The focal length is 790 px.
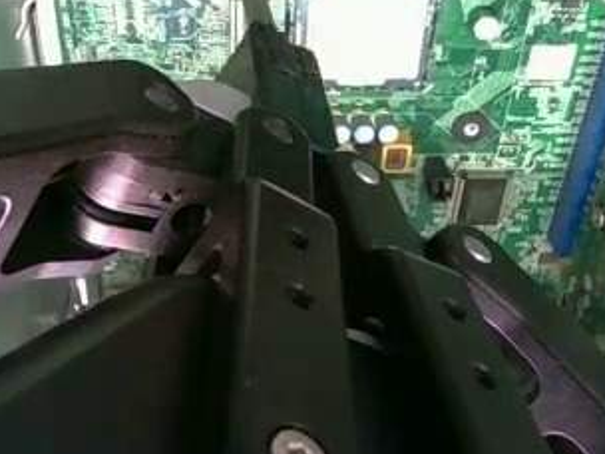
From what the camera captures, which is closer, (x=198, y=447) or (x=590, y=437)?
(x=198, y=447)

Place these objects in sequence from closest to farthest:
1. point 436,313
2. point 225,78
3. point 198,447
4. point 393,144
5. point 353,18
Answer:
point 198,447
point 436,313
point 225,78
point 353,18
point 393,144

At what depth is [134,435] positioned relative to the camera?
6.9 cm

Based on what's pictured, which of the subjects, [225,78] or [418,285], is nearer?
[418,285]

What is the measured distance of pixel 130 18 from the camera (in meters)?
0.217

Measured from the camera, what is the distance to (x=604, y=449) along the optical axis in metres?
0.104

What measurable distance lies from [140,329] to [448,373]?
1.28 inches

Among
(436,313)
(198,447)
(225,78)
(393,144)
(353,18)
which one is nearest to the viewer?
(198,447)

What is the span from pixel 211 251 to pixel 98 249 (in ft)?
0.068

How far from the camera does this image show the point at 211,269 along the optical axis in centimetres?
9.7

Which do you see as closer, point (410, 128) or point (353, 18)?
point (353, 18)

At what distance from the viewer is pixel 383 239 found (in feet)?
0.374

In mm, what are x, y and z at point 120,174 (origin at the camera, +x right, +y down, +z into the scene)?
(-25, -7, 108)

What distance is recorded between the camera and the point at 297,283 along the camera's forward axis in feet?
0.287

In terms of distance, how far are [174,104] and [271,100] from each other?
29 millimetres

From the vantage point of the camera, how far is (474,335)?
9.6 centimetres

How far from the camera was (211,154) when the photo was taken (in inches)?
4.69

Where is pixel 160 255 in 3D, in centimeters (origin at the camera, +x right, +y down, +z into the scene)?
(-2.1, 0.4, 11.5)

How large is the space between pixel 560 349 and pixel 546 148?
0.161 meters

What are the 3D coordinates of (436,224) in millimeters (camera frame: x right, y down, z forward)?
(45, -2, 279)

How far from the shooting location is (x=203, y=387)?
0.252ft
